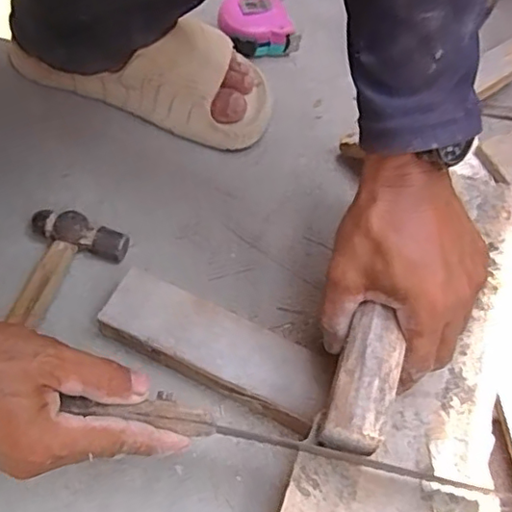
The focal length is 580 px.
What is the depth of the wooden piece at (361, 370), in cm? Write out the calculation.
Endpoints: (387, 306), (345, 452)
True span ≈ 9.4 cm
Span in the image = sqrt((387 - 345)^2 + (452 - 306)^2) = 152 px
Depth = focal length * true span / span in the image = 580 * 9.4 / 152 = 35.9 cm
